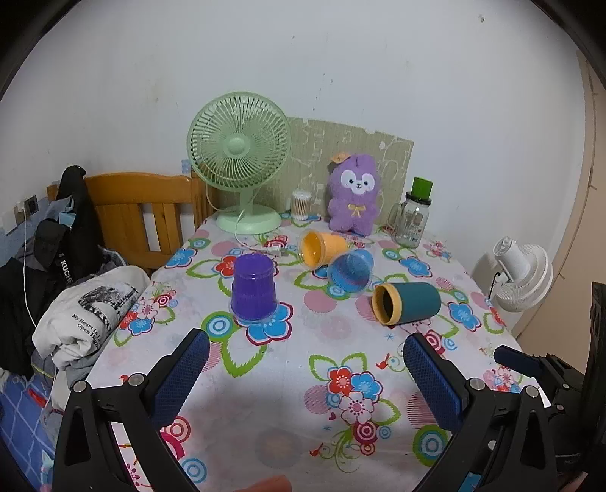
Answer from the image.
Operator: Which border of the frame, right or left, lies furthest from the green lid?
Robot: Left.
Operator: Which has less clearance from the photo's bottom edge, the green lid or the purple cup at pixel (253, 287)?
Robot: The purple cup.
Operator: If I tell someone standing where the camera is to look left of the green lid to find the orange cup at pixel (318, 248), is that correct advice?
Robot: Yes.
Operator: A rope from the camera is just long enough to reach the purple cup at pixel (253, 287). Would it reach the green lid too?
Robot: No.
